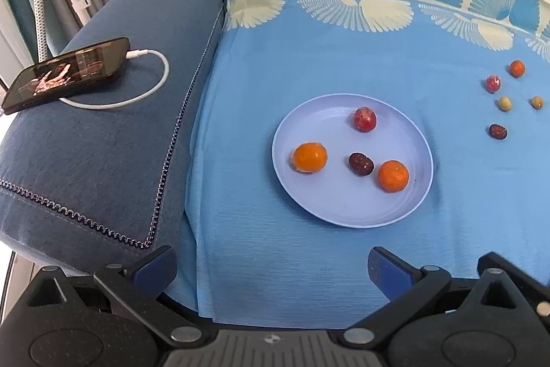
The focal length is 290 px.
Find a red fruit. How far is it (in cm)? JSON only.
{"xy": [364, 118], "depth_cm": 36.1}
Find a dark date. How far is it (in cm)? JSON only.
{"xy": [360, 164], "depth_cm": 33.0}
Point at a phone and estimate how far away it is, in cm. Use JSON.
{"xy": [68, 77], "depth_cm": 22.9}
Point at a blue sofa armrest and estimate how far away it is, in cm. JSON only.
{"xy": [97, 158], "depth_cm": 22.2}
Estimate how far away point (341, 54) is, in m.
0.47
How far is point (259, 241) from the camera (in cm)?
30.5
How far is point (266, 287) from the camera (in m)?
0.28
